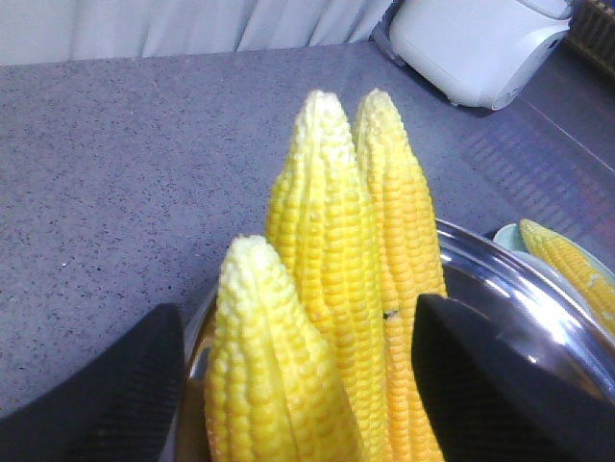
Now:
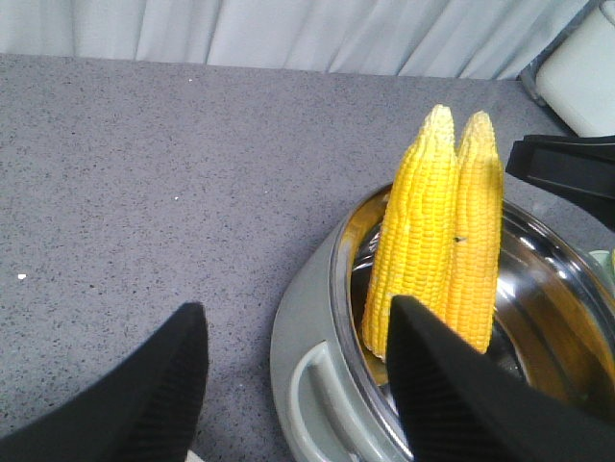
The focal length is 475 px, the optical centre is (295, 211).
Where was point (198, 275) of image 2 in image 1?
out of view
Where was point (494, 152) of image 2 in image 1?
[410, 156]
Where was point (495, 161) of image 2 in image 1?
[415, 170]
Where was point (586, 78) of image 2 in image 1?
[444, 28]
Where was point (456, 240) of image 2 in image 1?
[385, 317]
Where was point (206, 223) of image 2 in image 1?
out of view
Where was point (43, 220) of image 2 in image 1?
out of view
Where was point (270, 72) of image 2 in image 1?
[49, 68]
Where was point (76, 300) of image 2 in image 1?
out of view
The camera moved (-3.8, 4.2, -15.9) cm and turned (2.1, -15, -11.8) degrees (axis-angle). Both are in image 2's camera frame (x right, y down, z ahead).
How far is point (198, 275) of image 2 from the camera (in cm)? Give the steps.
Same point in image 1: out of view, so can't triangulate
Depth ≈ 40.7 cm
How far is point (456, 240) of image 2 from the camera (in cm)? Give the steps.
Same point in image 1: (385, 317)
Lens distortion: small
Corrected for the turn = (385, 317) rotated by (-2.1, 15, 11.8) degrees = (496, 376)
Parallax in y = 376 − 240 = 136 px
Pixels from centre = 376 − 211 = 165 px
Depth = (focal length × move down − pixels from centre × move ahead) / parallax = (475 × 4.2 − 165 × (-15.9)) / 136 = (1995 − (-2623.5)) / 136 = 4618.5 / 136 = 34.0 cm
